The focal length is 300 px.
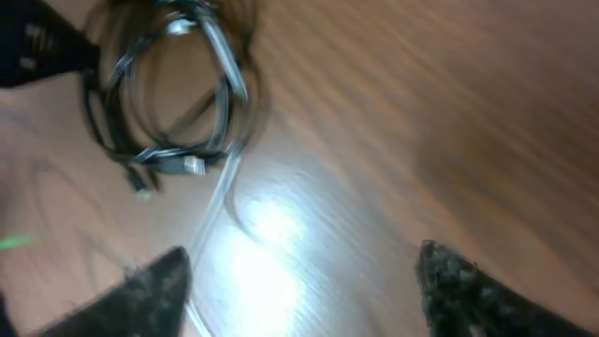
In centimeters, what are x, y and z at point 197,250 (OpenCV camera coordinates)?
(-8.0, 6.7, 24.4)

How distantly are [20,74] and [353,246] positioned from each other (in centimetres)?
23.4

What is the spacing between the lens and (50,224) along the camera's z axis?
314mm

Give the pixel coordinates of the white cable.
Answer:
[214,211]

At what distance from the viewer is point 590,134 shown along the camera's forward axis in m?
0.152

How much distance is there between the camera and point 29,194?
0.326 meters

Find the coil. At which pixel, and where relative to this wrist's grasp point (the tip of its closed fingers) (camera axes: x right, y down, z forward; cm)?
(160,103), offset (-11.5, -8.9, 16.0)

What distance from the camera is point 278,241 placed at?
21.7cm

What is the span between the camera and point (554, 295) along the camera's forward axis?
0.519 feet

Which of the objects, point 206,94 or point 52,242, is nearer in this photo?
point 206,94

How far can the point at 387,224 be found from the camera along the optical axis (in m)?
0.189

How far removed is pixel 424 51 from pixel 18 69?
0.246 metres

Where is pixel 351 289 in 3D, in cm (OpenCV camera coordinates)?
(3.6, 8.0, 19.8)

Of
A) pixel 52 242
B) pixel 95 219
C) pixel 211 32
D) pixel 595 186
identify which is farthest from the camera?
pixel 52 242

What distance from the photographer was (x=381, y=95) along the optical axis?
18.9cm

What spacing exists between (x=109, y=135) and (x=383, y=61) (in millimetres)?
243

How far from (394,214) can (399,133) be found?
5.0cm

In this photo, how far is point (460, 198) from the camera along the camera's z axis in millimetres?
174

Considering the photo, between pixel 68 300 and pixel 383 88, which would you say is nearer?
pixel 383 88
